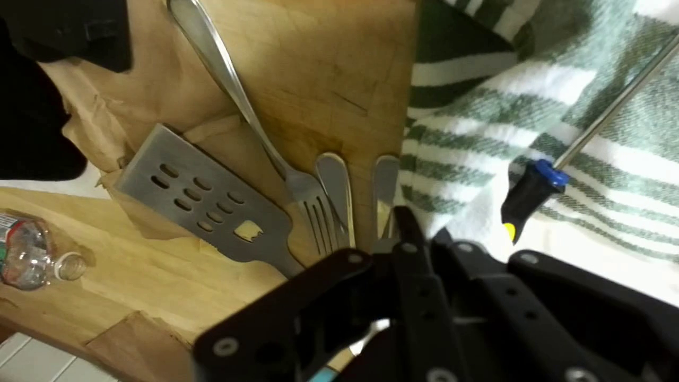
Q: The screwdriver located at (530,193) and the fork located at (313,207): which of them is farther from the lens?
A: The fork
Q: Give me the depth of the point at (173,146). In centimetres, please.
A: 28.7cm
Q: What is the distance between the camera and the point at (58,138)? In centimetres, please.
A: 31.4cm
Q: Let me know the depth of the point at (184,239). In centimetres, please.
A: 36.1cm
